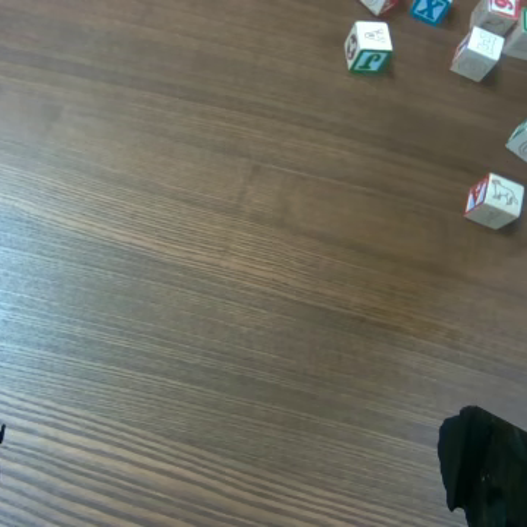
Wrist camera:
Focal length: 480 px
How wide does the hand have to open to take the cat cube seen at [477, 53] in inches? 1.4 inches.
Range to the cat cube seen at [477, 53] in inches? 16.7 inches.
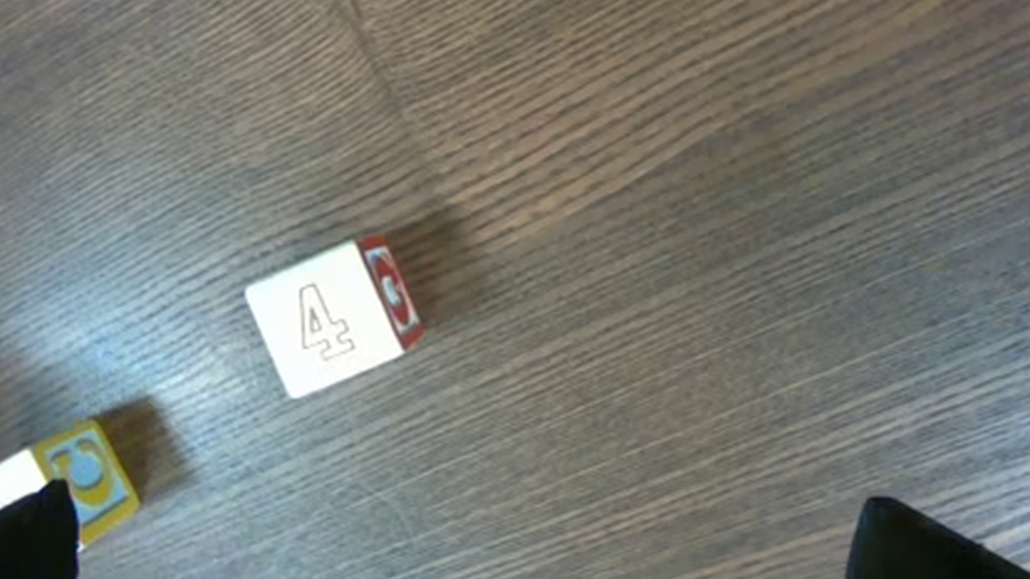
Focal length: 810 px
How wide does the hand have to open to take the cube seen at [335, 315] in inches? 1.4 inches.
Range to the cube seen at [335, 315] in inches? 7.4 inches.
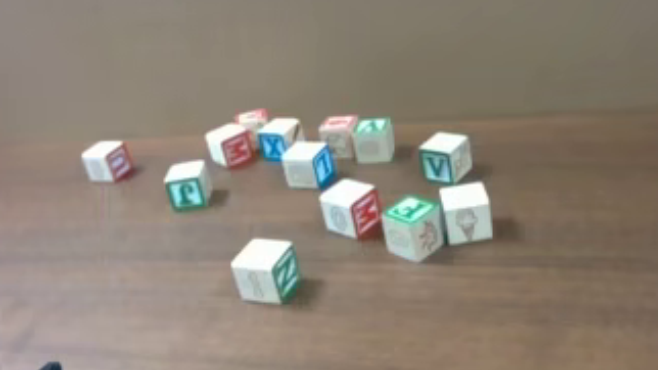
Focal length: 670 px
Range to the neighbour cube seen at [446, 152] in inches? 20.3 inches.
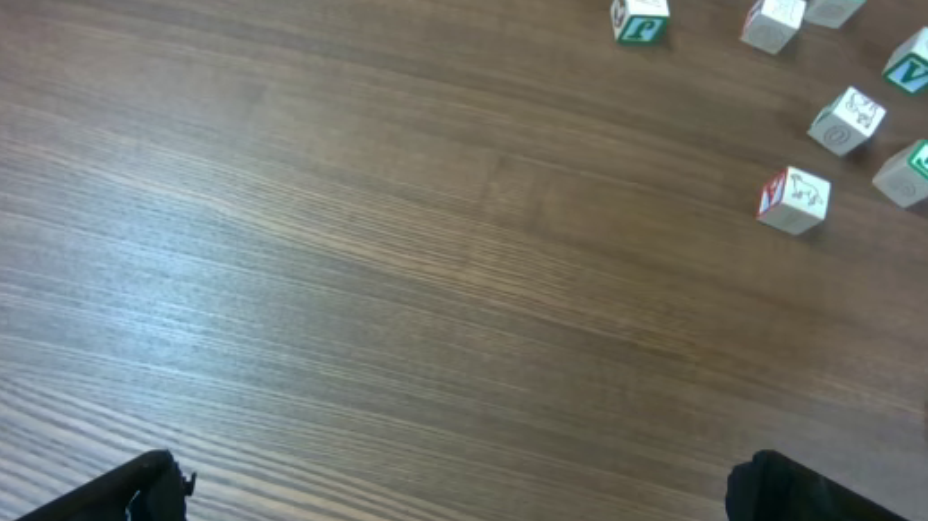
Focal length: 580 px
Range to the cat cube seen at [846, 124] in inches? 15.8 inches.
